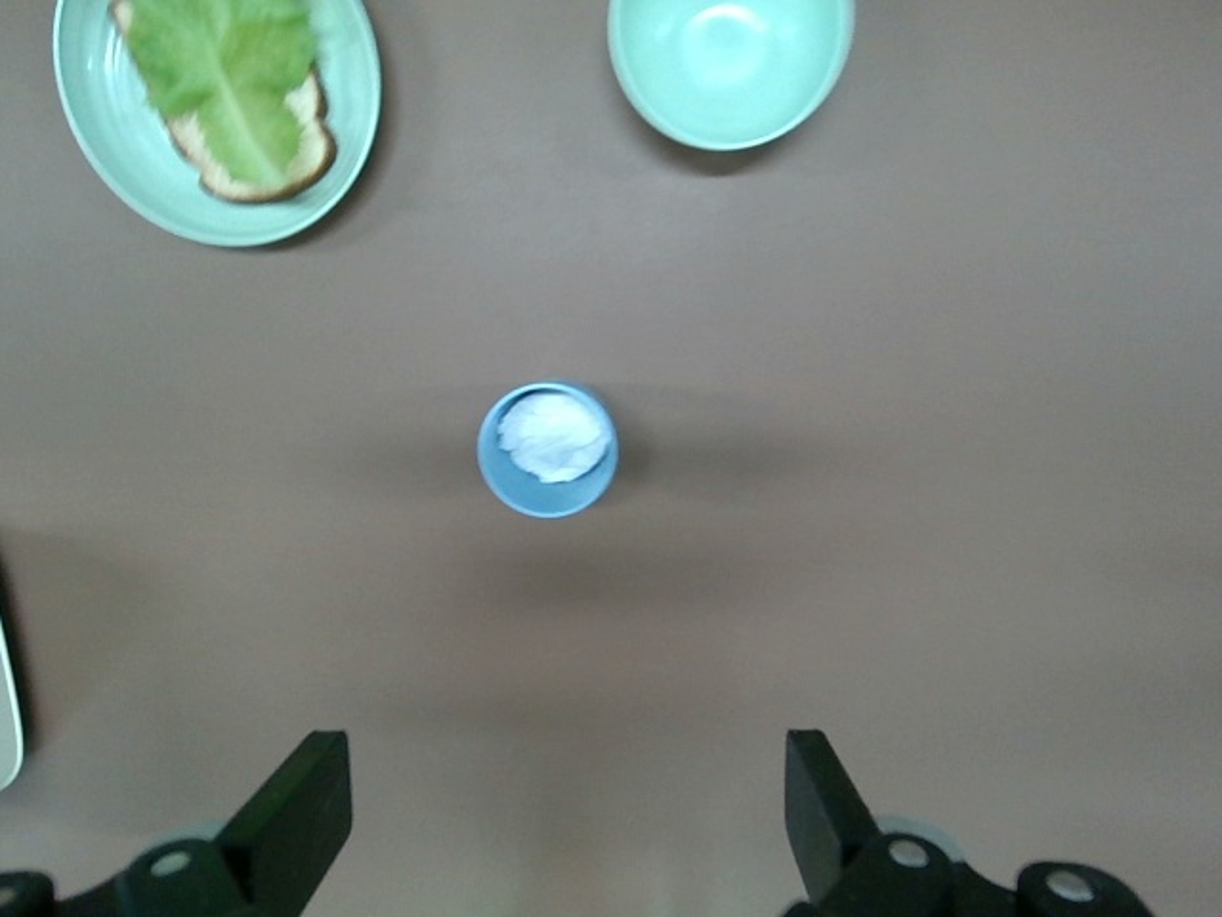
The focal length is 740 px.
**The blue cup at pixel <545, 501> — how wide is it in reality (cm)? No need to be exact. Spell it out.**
nine centimetres

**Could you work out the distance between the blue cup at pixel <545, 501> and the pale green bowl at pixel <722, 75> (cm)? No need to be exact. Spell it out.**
twenty-nine centimetres

